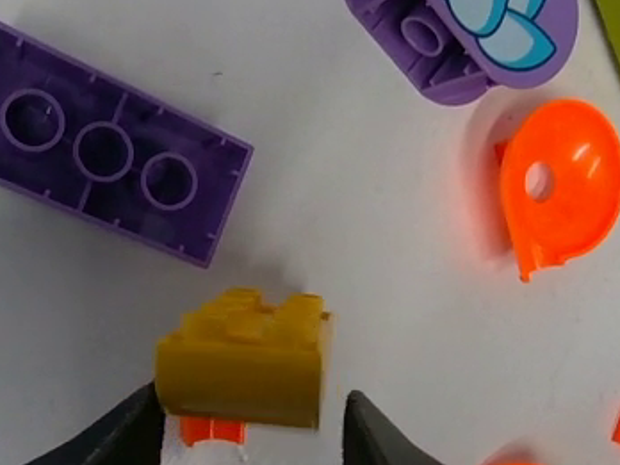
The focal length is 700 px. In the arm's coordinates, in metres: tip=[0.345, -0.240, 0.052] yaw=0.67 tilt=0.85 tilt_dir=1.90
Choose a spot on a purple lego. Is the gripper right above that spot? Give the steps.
Purple lego: at (40, 125)
Going straight down, the gripper lands at: (249, 400)
Error right in the image: about -0.041 m
Error up in the image: about 0.059 m
Image right, in the arm's axes = (cos(yaw), sin(yaw)) = (cos(0.67), sin(0.67)) = (0.784, 0.621)
Image up, in the arm's axes = (-sin(yaw), cos(yaw)) = (-0.621, 0.784)
Move = error right * image right + error up * image up = -0.041 * (0.784, 0.621) + 0.059 * (-0.621, 0.784) = (-0.069, 0.021) m
New position = tip + move = (0.345, -0.240) + (-0.069, 0.021) = (0.276, -0.219) m
Length of the move = sqrt((-0.069)^2 + 0.021^2) = 0.072 m
Lined up (within 0.02 m)? 0.072 >= 0.02, so no
